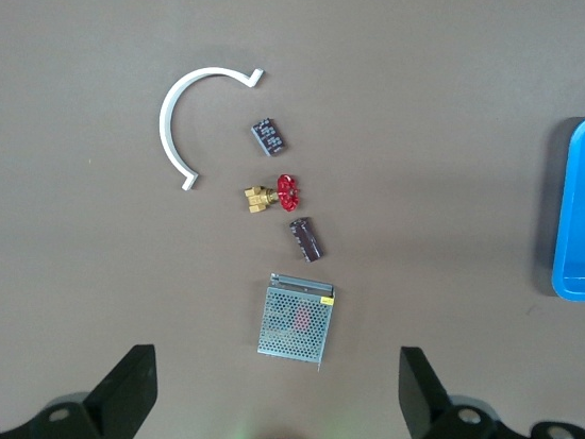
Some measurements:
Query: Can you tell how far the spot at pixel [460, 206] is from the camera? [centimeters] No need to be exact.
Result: 59 cm
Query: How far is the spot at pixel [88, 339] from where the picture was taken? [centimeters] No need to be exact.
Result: 69 cm
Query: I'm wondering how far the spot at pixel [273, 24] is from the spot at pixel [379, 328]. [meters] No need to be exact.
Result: 0.48 m
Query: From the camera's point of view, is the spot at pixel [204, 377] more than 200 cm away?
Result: nope
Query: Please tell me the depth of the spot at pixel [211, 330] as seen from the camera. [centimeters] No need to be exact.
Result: 67 cm
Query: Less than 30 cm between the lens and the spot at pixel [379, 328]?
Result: nope
